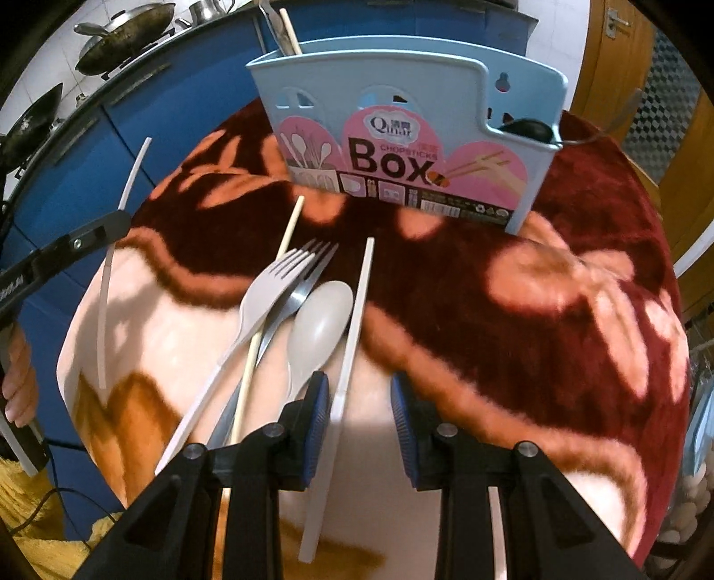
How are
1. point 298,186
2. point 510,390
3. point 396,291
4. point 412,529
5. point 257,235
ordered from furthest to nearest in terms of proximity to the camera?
point 298,186 → point 257,235 → point 396,291 → point 510,390 → point 412,529

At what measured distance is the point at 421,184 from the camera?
0.156 meters

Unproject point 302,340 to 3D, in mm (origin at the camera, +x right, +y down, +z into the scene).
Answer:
(-27, 15, 134)

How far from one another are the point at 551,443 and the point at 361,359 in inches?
4.25

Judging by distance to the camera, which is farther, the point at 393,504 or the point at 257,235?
the point at 257,235

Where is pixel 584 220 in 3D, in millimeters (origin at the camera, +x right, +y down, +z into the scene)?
(193, -76, 164)

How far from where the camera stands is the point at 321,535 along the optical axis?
0.318 feet

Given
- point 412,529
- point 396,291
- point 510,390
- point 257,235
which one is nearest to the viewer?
point 412,529

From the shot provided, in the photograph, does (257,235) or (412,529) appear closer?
(412,529)

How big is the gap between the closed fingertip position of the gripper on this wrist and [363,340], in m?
0.022

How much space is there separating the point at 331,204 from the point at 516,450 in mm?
177

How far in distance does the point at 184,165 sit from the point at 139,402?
29.2cm

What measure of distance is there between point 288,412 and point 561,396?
5.16 inches

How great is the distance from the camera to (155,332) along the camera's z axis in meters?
0.156

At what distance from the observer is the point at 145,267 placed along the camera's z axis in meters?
0.185

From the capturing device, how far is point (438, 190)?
0.154 meters

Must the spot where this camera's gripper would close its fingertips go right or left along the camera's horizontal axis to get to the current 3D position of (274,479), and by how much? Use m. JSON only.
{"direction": "left", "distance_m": 0.024}

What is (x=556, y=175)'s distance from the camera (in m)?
0.177

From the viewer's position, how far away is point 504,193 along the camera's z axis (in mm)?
136

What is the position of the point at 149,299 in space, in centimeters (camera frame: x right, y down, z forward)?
(-16.3, -0.8, 16.9)

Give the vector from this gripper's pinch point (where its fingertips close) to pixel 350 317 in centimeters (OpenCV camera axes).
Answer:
(-0.5, -3.2, 0.7)

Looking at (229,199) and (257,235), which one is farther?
(229,199)

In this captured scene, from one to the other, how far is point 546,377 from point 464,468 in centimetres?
8.5

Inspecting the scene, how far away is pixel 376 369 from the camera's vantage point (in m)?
0.128

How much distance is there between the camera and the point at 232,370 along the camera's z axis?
0.450 feet

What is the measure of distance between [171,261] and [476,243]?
22.4 cm

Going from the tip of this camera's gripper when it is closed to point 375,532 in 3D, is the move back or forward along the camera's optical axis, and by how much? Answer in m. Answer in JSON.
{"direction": "back", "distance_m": 0.034}
